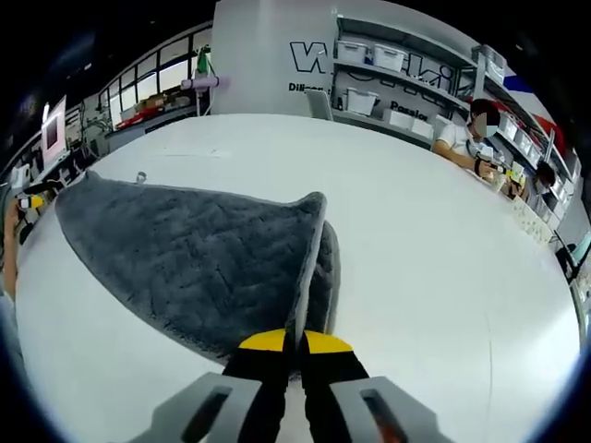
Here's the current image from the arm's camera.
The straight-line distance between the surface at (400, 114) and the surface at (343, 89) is 0.798 m.
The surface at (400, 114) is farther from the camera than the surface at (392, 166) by 1.028 m.
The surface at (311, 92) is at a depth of 1.055 m.
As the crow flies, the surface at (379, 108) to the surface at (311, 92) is 1.282 m.
